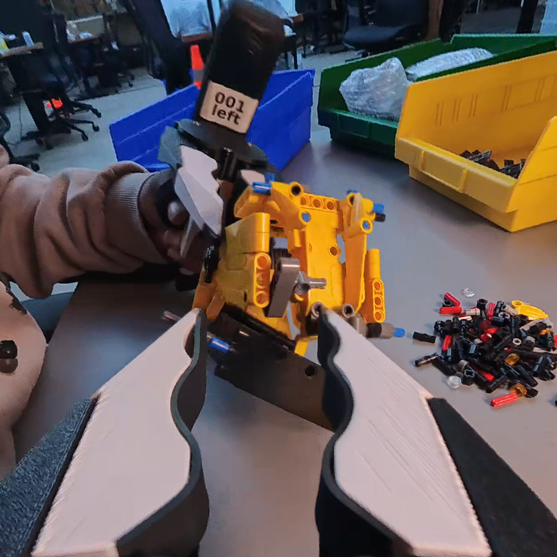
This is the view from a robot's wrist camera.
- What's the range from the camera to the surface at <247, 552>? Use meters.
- 0.172 m.
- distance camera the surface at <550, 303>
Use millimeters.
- 308 mm.
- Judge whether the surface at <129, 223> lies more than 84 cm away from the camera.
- No.
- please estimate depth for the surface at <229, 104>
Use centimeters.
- 33.5 cm.
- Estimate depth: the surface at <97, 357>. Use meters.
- 0.318 m.
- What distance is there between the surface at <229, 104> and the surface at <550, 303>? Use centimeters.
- 28.9 cm.
